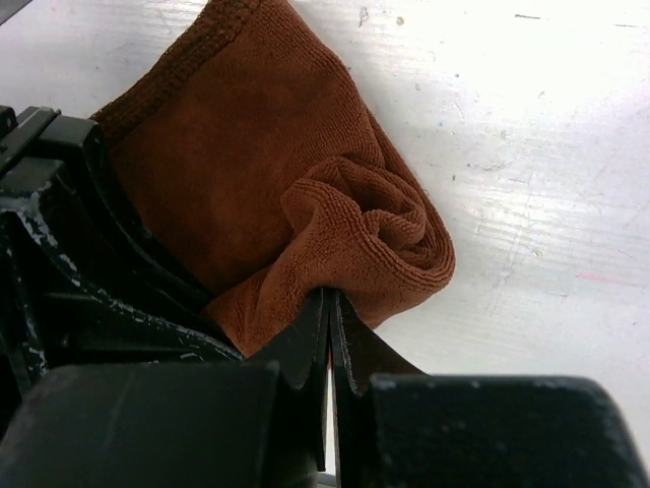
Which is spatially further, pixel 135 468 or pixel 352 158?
pixel 352 158

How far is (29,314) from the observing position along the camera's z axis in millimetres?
112

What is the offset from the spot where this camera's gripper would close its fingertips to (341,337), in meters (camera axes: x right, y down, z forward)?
(0.003, 0.003, -0.053)

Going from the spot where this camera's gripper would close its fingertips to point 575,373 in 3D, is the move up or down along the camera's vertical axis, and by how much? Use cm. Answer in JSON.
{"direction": "down", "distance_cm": 4.6}

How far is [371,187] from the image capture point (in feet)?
0.52

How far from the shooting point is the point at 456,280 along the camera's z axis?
0.20m

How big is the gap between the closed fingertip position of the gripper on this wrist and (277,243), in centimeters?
4.6

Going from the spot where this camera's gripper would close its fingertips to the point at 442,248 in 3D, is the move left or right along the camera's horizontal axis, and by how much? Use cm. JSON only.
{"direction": "right", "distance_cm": 4.8}

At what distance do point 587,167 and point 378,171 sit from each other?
89 mm

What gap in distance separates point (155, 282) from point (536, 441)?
5.60 inches

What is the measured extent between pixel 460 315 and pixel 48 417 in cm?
19.6

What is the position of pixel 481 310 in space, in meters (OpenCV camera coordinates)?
(0.075, 0.030, 0.202)

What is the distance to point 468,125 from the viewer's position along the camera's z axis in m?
0.17

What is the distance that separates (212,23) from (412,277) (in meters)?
0.13

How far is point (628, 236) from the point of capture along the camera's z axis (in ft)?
0.57

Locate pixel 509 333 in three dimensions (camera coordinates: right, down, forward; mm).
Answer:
(90, 43, 204)

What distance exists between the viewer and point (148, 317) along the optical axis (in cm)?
13.7

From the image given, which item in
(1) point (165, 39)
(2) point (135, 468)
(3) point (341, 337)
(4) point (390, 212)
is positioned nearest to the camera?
(2) point (135, 468)

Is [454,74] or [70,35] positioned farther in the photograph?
[70,35]

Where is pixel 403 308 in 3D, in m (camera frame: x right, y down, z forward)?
(0.028, 0.023, 0.157)

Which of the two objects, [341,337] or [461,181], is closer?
[341,337]

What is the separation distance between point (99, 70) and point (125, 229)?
0.10m

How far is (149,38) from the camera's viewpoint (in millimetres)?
179

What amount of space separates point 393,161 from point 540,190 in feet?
0.22

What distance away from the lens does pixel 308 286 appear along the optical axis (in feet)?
0.46

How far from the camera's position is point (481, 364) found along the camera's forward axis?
0.701ft

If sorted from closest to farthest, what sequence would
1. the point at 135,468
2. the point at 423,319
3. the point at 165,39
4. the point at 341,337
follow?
the point at 135,468
the point at 341,337
the point at 165,39
the point at 423,319
